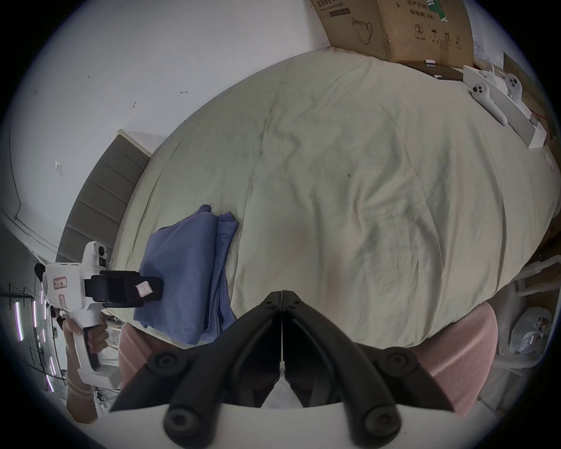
the surface at column 163, row 322 vs the surface at column 384, row 269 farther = the surface at column 163, row 322
farther item, the surface at column 384, row 220 vs the surface at column 379, row 109 = the surface at column 379, row 109
the surface at column 403, row 254 depth estimate = 12 cm
